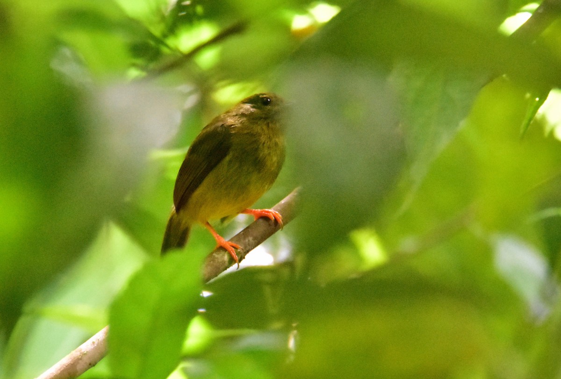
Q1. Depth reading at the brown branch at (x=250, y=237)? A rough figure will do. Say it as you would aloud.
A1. forty-five centimetres

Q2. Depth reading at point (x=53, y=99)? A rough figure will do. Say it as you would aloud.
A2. twenty-three centimetres

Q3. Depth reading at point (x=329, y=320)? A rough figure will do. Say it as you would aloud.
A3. twenty-three centimetres

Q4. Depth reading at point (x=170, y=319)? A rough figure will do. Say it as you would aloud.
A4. twenty-five centimetres

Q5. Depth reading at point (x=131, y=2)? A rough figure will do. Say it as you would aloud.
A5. thirty-four centimetres

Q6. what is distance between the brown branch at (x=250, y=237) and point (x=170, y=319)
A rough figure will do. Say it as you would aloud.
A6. twenty centimetres

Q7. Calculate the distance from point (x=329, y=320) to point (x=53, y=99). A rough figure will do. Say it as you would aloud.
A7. nine centimetres

